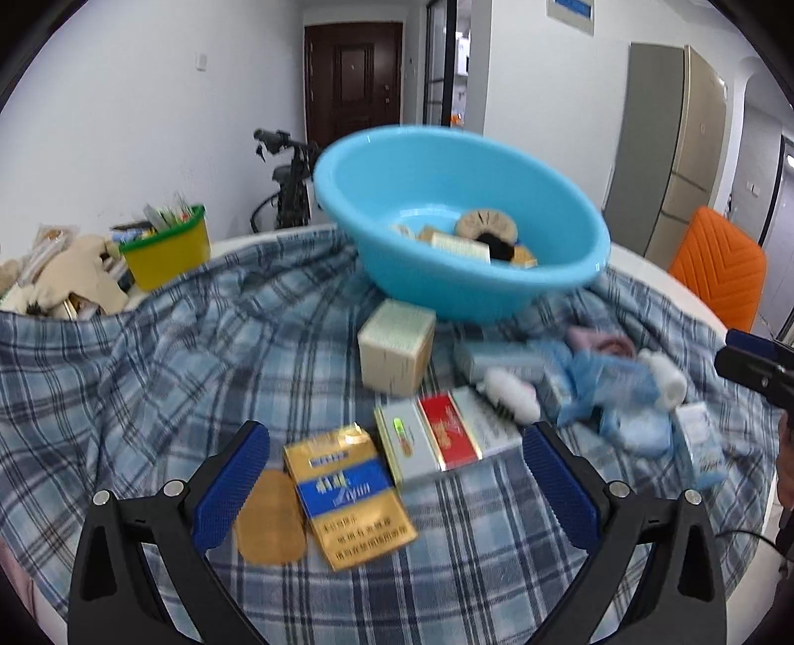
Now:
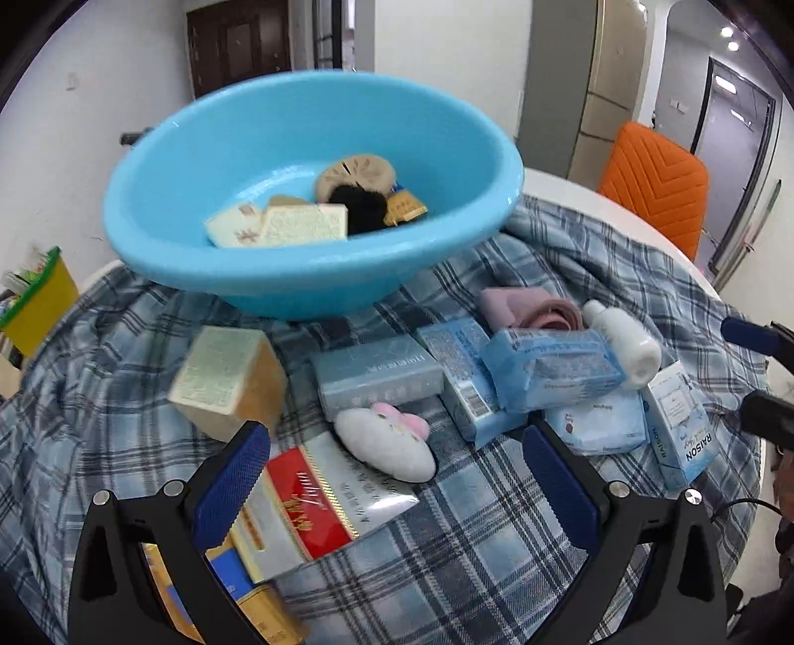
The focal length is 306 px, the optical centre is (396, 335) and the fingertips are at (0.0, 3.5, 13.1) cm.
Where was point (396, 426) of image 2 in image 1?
[521, 385]
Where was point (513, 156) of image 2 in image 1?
[604, 233]
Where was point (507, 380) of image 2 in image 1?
[584, 378]
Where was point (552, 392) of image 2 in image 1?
[610, 392]
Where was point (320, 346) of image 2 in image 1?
[457, 338]
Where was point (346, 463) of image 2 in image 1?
[478, 408]
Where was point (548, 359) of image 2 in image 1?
[611, 369]
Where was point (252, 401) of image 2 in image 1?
[422, 357]
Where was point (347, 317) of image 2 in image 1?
[478, 324]
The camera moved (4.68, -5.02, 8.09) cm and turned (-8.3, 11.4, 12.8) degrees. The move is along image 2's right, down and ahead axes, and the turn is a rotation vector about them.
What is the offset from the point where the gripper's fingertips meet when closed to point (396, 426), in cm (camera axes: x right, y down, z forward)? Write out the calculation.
Match in image 1: (521, 385)
Lens distortion: small
Corrected for the turn = (521, 385) rotated by (8.3, -11.4, -12.8) degrees = (457, 318)
Disparity in y = 318 − 426 = -108 px
Pixels from centre = 318 − 335 = -17 px
Depth = (focal length × move down − pixels from centre × move ahead) / disparity = (306 × (-5.02) − (-17) × 8.09) / (-108) = (-1536.12 − (-137.53)) / (-108) = -1398.59 / (-108) = 12.9 cm
Right of the camera = (x − centre x) × depth / focal length = (396 − 396) × 12.9 / 306 = 0.0 cm
Down from the camera = (y − centre y) × depth / focal length = (426 − 335) × 12.9 / 306 = 3.8 cm
From the fingertips = (right, down, depth) − fingertips = (0.0, 3.8, 12.9) − (0.0, 3.5, 13.1) = (0.0, 0.3, -0.2) cm
Between the fingers? yes
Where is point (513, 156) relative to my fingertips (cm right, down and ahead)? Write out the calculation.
Match in image 1: (604, 233)
Lens distortion: too large to triangulate
Depth by eye ≈ 17.7 cm
Right of the camera ≈ 8.2 cm
Down from the camera ≈ -12.7 cm
From the fingertips = (right, down, depth) − fingertips = (8.2, -12.7, 17.7) − (0.0, 3.5, 13.1) = (8.2, -16.2, 4.6) cm
Between the fingers? no
